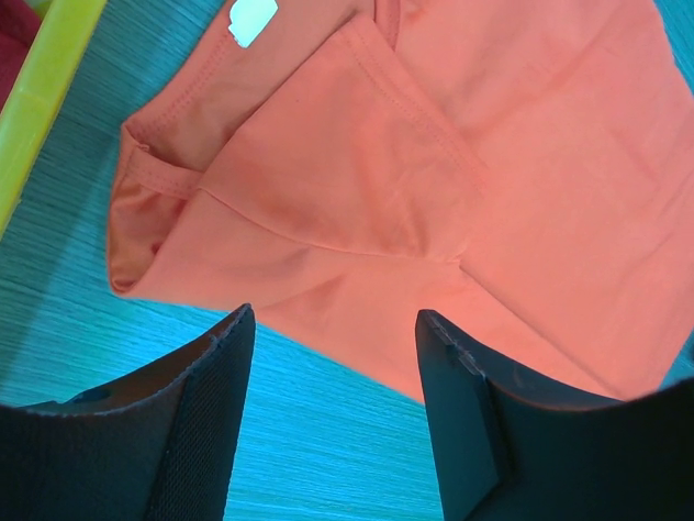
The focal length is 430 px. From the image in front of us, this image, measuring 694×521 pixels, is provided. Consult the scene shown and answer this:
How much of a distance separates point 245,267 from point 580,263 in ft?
0.95

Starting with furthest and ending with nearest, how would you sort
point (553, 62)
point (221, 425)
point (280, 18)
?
point (553, 62)
point (280, 18)
point (221, 425)

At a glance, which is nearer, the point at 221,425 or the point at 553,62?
the point at 221,425

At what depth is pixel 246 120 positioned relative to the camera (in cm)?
22.4

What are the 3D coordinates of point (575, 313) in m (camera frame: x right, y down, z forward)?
(0.206, 0.048, 0.384)

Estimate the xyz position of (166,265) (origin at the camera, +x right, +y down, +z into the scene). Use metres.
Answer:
(-0.088, 0.002, 0.209)

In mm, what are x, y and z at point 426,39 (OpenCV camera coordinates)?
(48, -133, 258)

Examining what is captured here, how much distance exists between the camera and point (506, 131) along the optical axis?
0.30 meters

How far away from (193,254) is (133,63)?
92 millimetres

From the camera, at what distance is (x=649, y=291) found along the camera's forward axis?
1.424ft

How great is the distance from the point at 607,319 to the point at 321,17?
1.217 feet

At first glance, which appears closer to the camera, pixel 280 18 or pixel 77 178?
pixel 77 178

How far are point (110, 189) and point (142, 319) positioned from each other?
0.07 metres

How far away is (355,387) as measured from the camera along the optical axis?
0.30m

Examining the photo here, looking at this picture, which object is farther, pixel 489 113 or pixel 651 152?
pixel 651 152

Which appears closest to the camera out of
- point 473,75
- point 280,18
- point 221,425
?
point 221,425

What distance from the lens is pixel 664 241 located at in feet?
1.40

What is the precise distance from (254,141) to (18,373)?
16.2 cm

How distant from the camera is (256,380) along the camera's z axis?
0.26m

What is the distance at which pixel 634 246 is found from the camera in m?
0.40

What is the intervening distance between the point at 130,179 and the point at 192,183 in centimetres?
2.9

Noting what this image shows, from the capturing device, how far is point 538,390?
7.6 centimetres

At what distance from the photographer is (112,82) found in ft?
0.64
